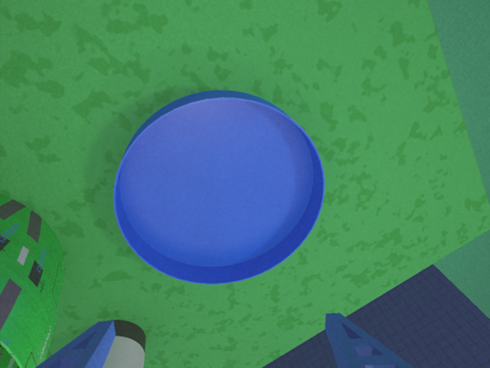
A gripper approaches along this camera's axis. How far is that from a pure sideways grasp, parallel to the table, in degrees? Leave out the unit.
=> 61
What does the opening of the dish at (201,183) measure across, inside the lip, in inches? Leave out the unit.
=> 5
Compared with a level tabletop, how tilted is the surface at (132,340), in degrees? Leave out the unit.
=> 89
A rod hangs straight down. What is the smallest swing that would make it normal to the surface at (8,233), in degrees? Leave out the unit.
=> 82
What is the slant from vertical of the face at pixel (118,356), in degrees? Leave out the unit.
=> 0
